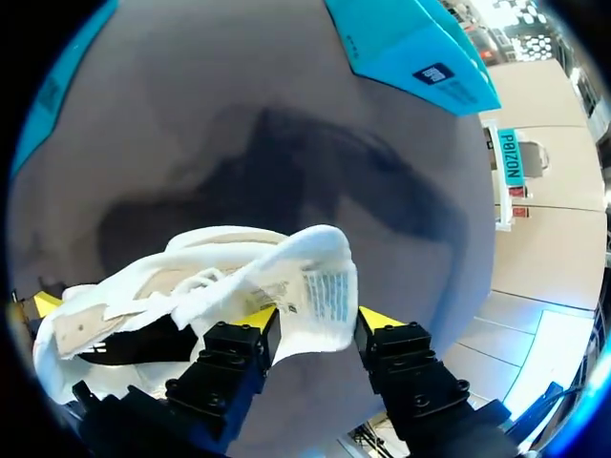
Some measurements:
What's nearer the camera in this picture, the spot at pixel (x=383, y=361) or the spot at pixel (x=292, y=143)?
the spot at pixel (x=383, y=361)

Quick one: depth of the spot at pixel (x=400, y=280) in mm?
267 mm

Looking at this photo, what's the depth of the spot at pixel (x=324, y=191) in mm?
199 mm

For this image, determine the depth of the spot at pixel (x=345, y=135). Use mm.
206 mm

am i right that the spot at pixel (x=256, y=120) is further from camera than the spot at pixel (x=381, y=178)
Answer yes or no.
no

